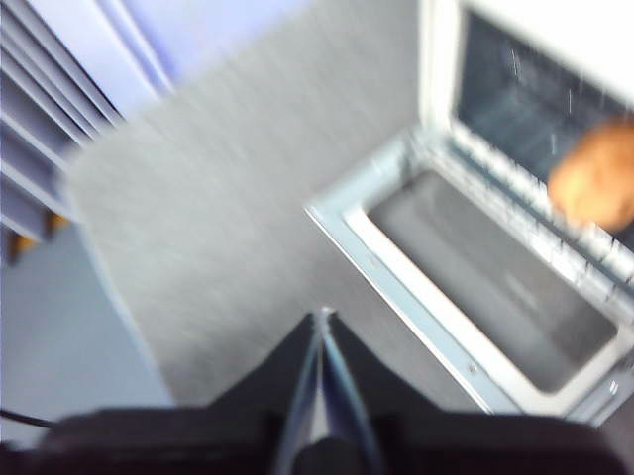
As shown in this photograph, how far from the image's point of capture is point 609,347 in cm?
37.3

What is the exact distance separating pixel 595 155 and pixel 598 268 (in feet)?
0.384

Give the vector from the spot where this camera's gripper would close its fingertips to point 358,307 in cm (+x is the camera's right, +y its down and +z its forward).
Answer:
(3.2, 4.3, 29.9)

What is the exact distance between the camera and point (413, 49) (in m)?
0.550

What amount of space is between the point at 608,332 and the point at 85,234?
0.544m

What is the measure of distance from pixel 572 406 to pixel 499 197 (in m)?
0.188

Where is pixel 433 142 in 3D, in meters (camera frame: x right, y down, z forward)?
(0.117, -0.100, 0.482)

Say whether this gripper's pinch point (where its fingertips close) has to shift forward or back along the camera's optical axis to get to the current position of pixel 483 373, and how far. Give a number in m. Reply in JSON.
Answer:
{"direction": "forward", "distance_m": 0.222}

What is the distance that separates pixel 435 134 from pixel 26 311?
145.5cm

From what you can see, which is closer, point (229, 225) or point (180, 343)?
point (180, 343)

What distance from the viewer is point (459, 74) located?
378 millimetres

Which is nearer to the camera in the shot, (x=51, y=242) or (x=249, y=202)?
(x=249, y=202)

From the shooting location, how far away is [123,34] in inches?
43.33

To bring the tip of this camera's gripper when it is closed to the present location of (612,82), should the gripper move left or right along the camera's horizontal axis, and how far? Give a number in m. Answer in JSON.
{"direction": "right", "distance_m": 0.166}

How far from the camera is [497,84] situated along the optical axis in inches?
17.27

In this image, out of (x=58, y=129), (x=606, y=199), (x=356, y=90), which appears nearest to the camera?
(x=606, y=199)

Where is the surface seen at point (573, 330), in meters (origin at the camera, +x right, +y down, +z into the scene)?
(0.215, 0.082, 0.390)

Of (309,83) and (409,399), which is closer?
(409,399)

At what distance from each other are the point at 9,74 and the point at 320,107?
953mm

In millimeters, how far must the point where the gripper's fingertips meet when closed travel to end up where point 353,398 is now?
50

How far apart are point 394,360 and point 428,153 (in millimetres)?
223

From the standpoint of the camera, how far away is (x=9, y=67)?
106.5 cm

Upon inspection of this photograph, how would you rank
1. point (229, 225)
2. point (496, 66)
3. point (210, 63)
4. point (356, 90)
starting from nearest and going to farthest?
point (496, 66), point (229, 225), point (356, 90), point (210, 63)

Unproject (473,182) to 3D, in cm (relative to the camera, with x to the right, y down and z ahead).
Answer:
(14.7, -5.3, 44.4)

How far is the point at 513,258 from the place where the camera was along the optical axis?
42.4cm

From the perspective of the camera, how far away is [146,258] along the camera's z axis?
1.615 feet

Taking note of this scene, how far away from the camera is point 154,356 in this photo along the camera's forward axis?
1.451 feet
